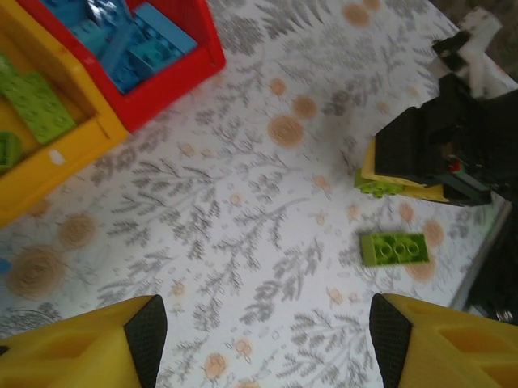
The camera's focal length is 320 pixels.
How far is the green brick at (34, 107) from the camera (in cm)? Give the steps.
Physical span ≈ 3.2 cm
Endpoints: (21, 117), (54, 94)
Span in the image = √((54 - 21)² + (117 - 94)²) = 40 px
Depth = focal length · physical span / span in the image = 320 · 3.2 / 40 = 25.6 cm
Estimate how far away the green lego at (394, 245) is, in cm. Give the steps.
Physical span ≈ 3.0 cm
Endpoints: (394, 234), (396, 264)
Span in the image = √((396 - 394)² + (264 - 234)²) = 30 px
Depth = focal length · physical span / span in the image = 320 · 3.0 / 30 = 32.0 cm
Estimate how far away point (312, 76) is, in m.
0.374
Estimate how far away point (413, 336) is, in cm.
6.8
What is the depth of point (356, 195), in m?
0.342
